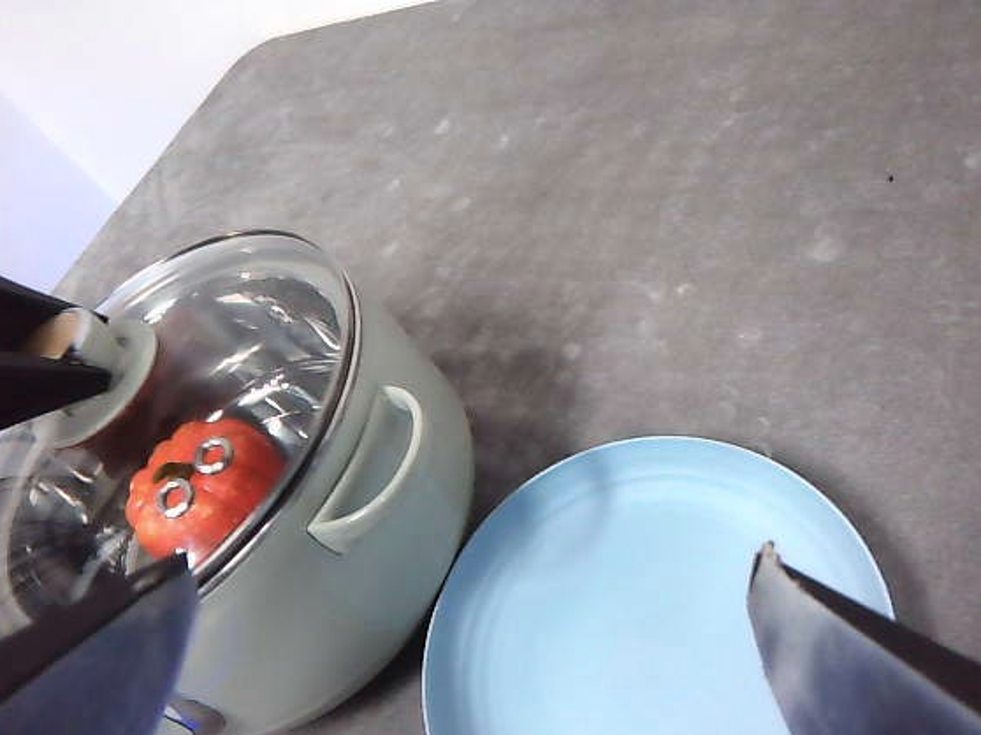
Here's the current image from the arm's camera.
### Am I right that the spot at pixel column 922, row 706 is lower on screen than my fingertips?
yes

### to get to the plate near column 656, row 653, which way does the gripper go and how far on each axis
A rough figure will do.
right by 3 inches, down by 6 inches, forward by 7 inches

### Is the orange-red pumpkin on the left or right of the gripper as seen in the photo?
left

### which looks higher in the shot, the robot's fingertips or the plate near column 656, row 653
the robot's fingertips

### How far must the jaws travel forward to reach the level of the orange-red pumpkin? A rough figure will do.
9 inches

